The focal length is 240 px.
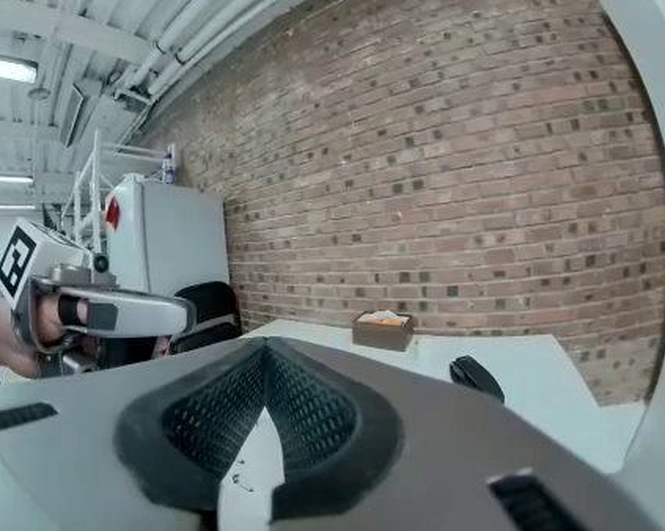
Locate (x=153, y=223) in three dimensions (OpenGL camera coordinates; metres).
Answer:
(-0.801, 0.167, -0.863)

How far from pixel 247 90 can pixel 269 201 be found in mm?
743

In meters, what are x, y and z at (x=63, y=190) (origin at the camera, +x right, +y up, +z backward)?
(-4.132, 1.009, -2.093)

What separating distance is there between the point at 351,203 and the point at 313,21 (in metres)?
1.049

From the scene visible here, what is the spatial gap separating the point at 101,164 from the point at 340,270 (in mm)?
1740

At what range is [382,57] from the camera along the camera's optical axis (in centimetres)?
83.0

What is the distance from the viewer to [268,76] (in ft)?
3.482

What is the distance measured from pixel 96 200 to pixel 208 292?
3.079 ft

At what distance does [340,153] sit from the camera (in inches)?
39.35

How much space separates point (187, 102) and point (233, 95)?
58.3 cm

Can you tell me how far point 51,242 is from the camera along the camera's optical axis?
0.112 meters

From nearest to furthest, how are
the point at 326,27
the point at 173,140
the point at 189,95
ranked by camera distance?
the point at 326,27 → the point at 189,95 → the point at 173,140

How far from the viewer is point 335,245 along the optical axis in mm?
1088

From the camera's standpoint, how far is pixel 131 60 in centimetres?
93.7

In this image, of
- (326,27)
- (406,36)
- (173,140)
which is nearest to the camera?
(406,36)

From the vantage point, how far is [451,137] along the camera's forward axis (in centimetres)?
81.5

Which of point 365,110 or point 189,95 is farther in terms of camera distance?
point 189,95

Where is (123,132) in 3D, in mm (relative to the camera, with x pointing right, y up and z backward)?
(-2183, 1377, -1637)

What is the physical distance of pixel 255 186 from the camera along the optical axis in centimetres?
121.9

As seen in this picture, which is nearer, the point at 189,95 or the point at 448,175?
the point at 448,175

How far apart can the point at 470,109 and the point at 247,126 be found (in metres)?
1.142

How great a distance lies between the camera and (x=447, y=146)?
32.72 inches

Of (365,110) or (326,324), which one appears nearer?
(365,110)
